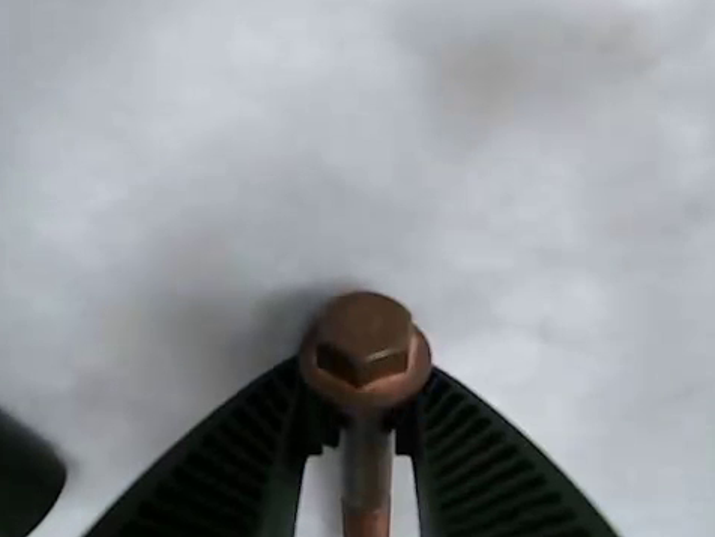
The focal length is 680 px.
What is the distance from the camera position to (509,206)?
11.2 cm

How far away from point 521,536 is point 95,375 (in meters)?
0.085

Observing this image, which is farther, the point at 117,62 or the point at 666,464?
the point at 666,464

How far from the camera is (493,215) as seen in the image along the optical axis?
0.113 m

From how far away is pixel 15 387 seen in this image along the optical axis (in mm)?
132

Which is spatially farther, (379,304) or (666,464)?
(666,464)

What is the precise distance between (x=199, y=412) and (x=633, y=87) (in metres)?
0.099

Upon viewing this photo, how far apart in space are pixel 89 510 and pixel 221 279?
0.232 ft

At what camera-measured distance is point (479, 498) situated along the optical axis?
93 mm

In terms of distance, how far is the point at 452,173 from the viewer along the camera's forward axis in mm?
108

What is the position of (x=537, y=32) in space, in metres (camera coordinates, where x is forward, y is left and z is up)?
(0.096, -0.026, 0.034)

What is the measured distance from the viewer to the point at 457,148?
0.106 m

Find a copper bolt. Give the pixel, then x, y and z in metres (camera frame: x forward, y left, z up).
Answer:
[365, 351], at (0.111, -0.001, -0.014)

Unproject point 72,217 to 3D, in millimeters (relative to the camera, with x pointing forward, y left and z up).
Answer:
(113, 46, 8)

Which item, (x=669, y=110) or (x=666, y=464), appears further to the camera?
(x=666, y=464)

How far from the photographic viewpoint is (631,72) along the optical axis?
0.100 m

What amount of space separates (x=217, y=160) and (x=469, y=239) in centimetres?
4.3

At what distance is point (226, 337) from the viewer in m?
0.126
